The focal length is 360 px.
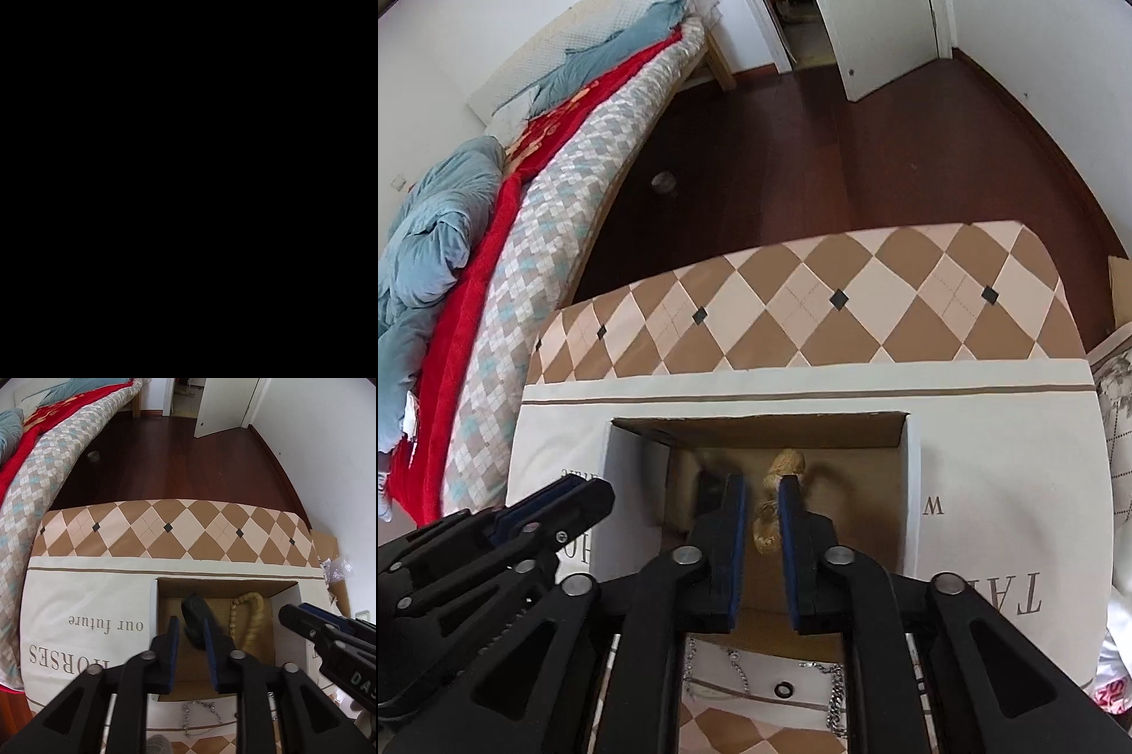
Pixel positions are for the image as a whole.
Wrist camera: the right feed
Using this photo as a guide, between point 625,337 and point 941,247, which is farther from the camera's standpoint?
point 625,337

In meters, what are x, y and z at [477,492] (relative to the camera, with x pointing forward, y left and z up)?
(0.359, 0.379, -0.150)

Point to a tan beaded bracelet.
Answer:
(773, 504)

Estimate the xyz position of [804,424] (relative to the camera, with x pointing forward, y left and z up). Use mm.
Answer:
(188, -27, -25)

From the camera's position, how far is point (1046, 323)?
19.9 centimetres

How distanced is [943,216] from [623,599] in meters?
0.985

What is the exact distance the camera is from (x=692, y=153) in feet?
4.122

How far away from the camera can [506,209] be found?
52.2 cm

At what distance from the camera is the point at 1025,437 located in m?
0.183

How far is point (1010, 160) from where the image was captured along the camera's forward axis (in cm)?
75.5

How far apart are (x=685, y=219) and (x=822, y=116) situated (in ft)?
2.253

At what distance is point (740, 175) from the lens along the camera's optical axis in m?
1.085

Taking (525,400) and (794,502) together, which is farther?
(525,400)

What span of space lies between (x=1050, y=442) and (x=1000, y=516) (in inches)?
2.40

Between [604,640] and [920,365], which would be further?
[920,365]

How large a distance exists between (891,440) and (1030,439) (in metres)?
0.102

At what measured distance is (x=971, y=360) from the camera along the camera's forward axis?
8.43 inches

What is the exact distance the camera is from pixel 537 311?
0.464m
